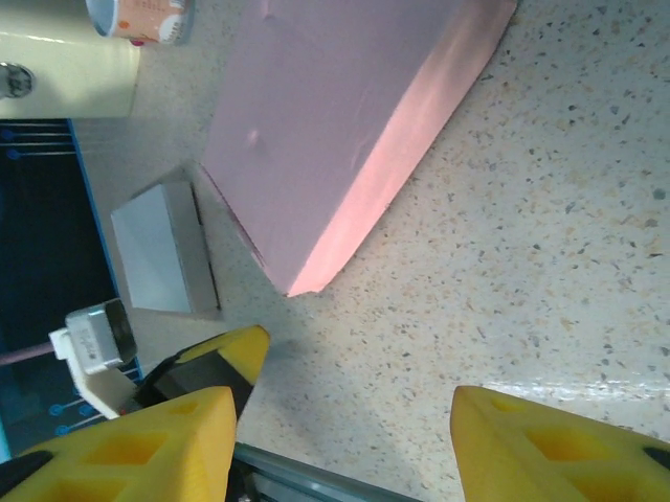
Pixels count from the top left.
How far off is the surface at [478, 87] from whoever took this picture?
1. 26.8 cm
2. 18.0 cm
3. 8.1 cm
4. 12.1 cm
2
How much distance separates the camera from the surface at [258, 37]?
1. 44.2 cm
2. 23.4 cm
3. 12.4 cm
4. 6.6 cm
2
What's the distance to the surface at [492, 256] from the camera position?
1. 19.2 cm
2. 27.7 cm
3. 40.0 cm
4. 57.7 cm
1
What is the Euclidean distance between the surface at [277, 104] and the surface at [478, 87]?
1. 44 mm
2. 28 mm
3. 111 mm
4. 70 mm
3
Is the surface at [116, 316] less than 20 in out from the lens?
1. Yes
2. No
1
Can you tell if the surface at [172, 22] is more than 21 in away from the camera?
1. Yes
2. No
2
